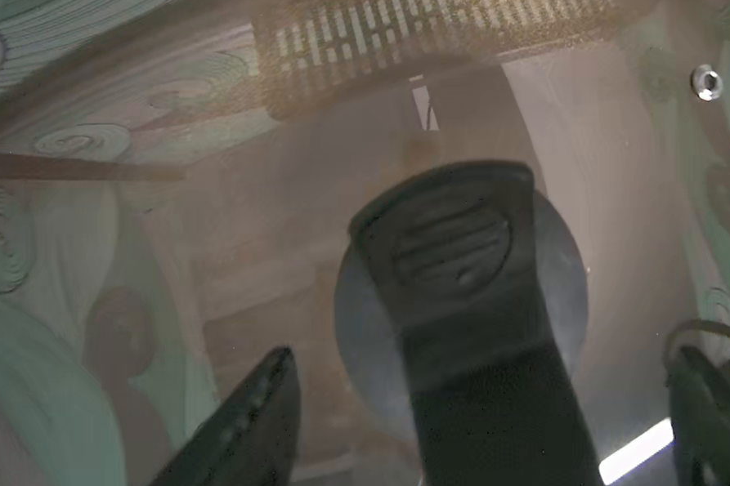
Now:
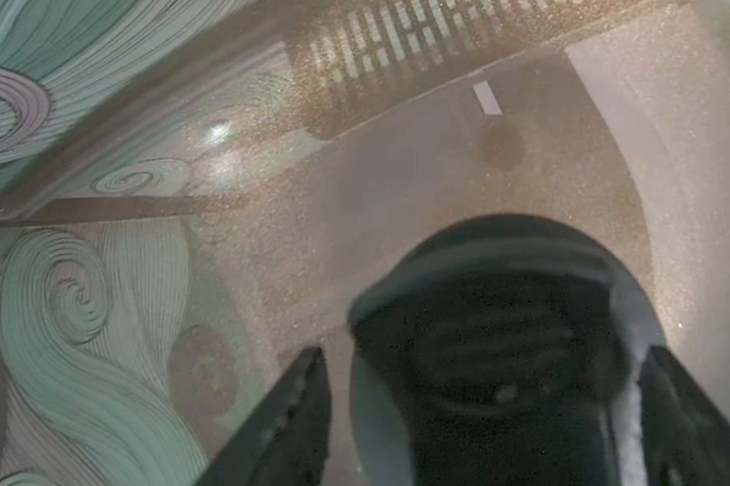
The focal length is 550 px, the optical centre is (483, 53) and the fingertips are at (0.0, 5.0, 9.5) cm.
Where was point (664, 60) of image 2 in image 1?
[588, 85]
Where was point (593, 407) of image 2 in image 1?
[527, 280]
